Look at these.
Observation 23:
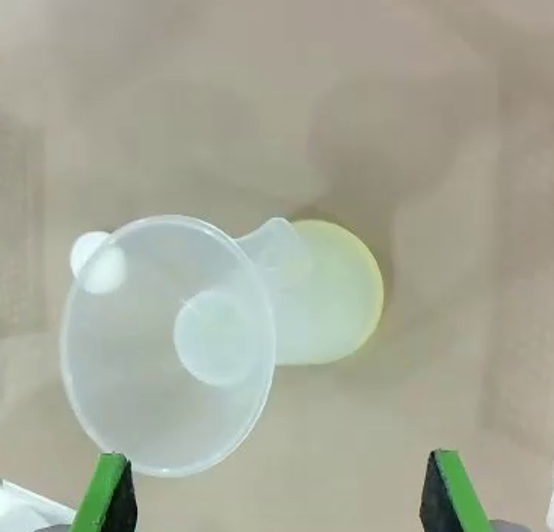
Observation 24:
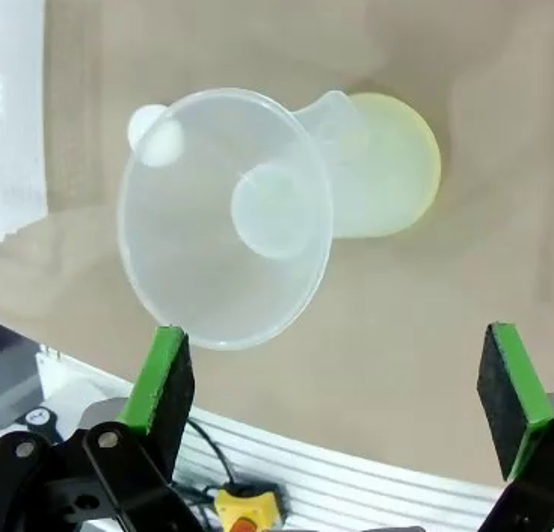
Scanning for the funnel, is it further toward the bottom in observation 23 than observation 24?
yes

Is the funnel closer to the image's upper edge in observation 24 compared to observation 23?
yes

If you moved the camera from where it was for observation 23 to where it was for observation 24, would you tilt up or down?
down

